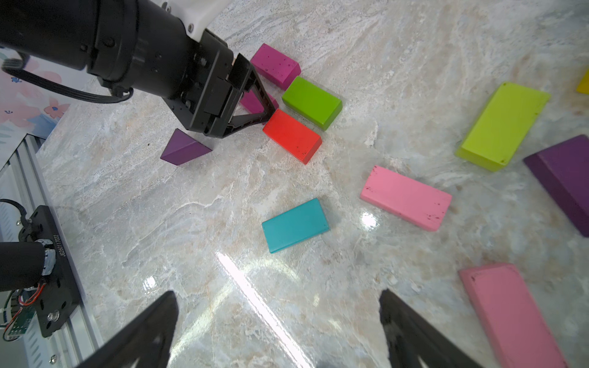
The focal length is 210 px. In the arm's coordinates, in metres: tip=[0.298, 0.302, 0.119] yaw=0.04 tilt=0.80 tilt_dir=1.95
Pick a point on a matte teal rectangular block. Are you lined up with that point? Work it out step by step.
Matte teal rectangular block: at (301, 223)
Going straight down, the gripper lands at: (319, 274)
Offset right in the picture ≈ -0.012 m
Offset up in the picture ≈ 0.043 m
Picture right, in the arm's axes = (cos(yaw), sin(yaw)) = (cos(0.04), sin(0.04)) = (0.999, 0.040)
Picture up, in the arm's axes = (-sin(yaw), cos(yaw)) = (-0.040, 0.999)
Move = offset right × picture right + offset up × picture up = -0.012 × (0.999, 0.040) + 0.043 × (-0.040, 0.999) = (-0.014, 0.042) m
Target = tip + move = (0.298, 0.302) + (-0.014, 0.042) = (0.284, 0.344) m
Length of the move = √((-0.014)² + 0.042²) = 0.044 m
Lined up (within 0.02 m)? 0.044 ≥ 0.02, so no
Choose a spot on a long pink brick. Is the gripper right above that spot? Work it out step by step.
Long pink brick: at (414, 201)
Going straight down, the gripper lands at: (319, 274)
Offset right in the picture ≈ 0.081 m
Offset up in the picture ≈ 0.057 m
Picture right, in the arm's axes = (cos(yaw), sin(yaw)) = (cos(0.04), sin(0.04)) = (0.999, 0.040)
Picture up, in the arm's axes = (-sin(yaw), cos(yaw)) = (-0.040, 0.999)
Move = offset right × picture right + offset up × picture up = 0.081 × (0.999, 0.040) + 0.057 × (-0.040, 0.999) = (0.079, 0.060) m
Target = tip + move = (0.298, 0.302) + (0.079, 0.060) = (0.377, 0.362) m
Length of the move = √(0.079² + 0.060²) = 0.099 m
Lined up (within 0.02 m)? 0.099 ≥ 0.02, so no
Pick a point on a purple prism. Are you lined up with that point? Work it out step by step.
Purple prism: at (182, 150)
Going straight down, the gripper lands at: (319, 274)
Offset right in the picture ≈ -0.154 m
Offset up in the picture ≈ 0.126 m
Picture right, in the arm's axes = (cos(yaw), sin(yaw)) = (cos(0.04), sin(0.04)) = (0.999, 0.040)
Picture up, in the arm's axes = (-sin(yaw), cos(yaw)) = (-0.040, 0.999)
Move = offset right × picture right + offset up × picture up = -0.154 × (0.999, 0.040) + 0.126 × (-0.040, 0.999) = (-0.159, 0.120) m
Target = tip + move = (0.298, 0.302) + (-0.159, 0.120) = (0.139, 0.422) m
Length of the move = √((-0.159)² + 0.120²) = 0.199 m
Lined up (within 0.02 m)? 0.199 ≥ 0.02, so no
